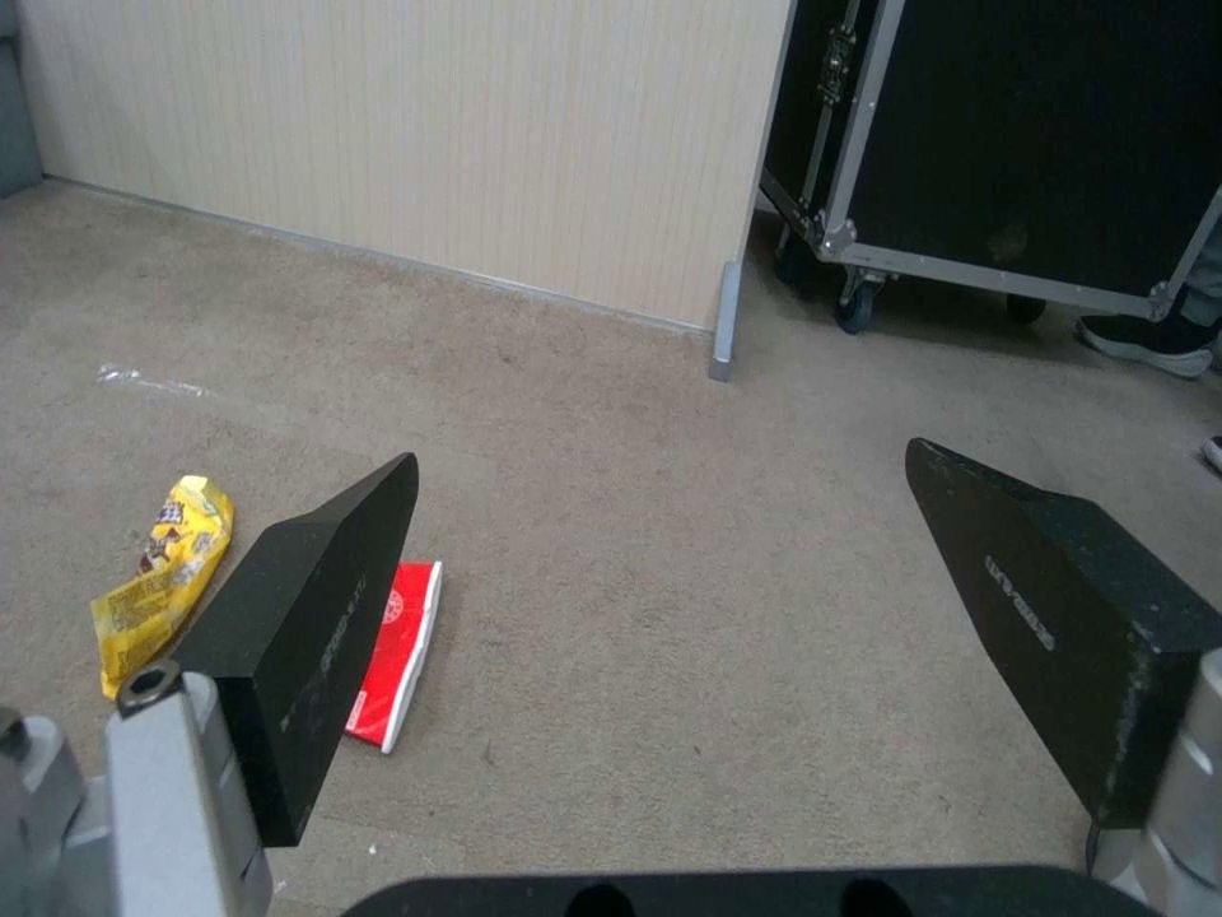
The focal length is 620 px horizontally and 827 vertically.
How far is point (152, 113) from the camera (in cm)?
103.1
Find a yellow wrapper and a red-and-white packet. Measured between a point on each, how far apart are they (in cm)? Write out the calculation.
Yellow wrapper: at (159, 573), depth ≈ 54.1 cm
Red-and-white packet: at (396, 637), depth ≈ 57.2 cm
Gap across the image ≈ 20.4 cm
Depth gap = 57.2 − 54.1 = 3.1 cm
Straight-line distance = √(gap across the image² + depth gap²) = √(20.4² + 3.1²) = 20.6 cm
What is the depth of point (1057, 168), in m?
1.14
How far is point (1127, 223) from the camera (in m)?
1.19
